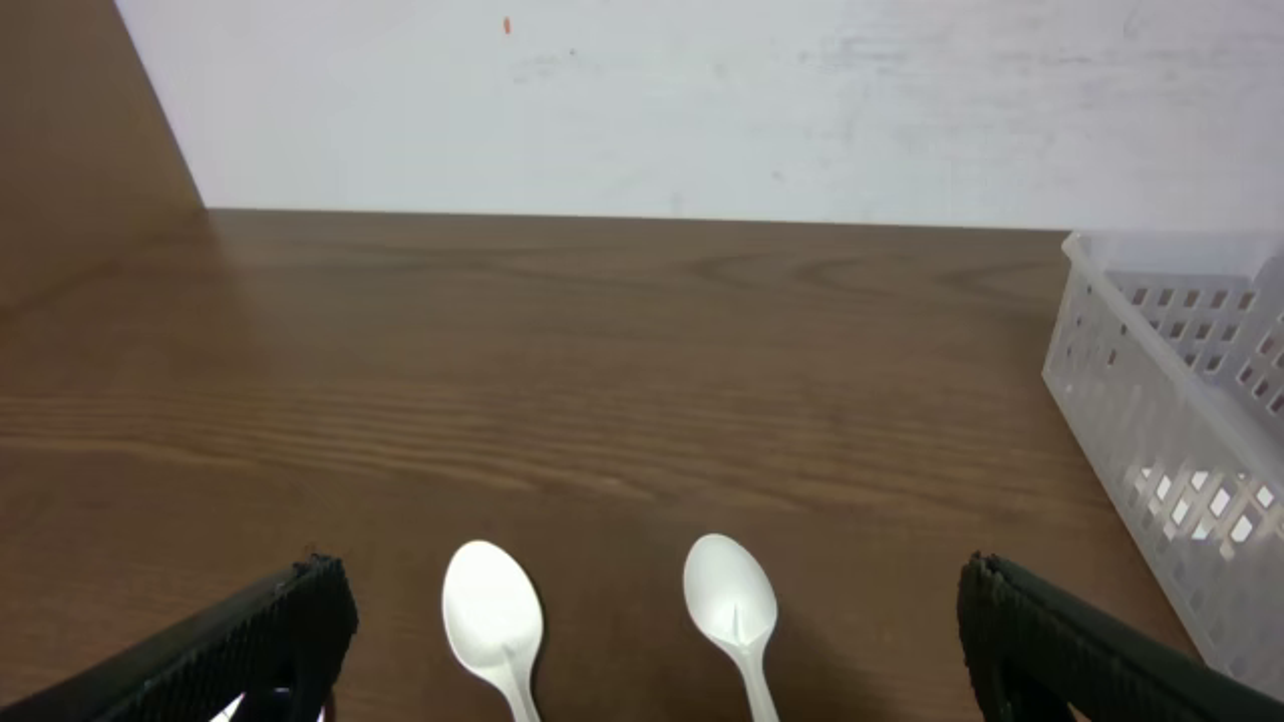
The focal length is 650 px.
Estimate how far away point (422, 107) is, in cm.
57.1
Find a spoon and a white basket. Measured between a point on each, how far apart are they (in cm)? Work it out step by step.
Spoon: at (725, 578), depth: about 28.0 cm
White basket: at (1166, 353), depth: about 26.7 cm
Gap in the image plane: about 20.6 cm
Depth gap = 28.0 - 26.7 = 1.3 cm
Straight-line distance = sqrt(gap in the image plane^2 + depth gap^2) = sqrt(20.6^2 + 1.3^2) = 20.6 cm
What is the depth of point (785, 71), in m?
0.512
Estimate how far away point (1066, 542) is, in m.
0.297
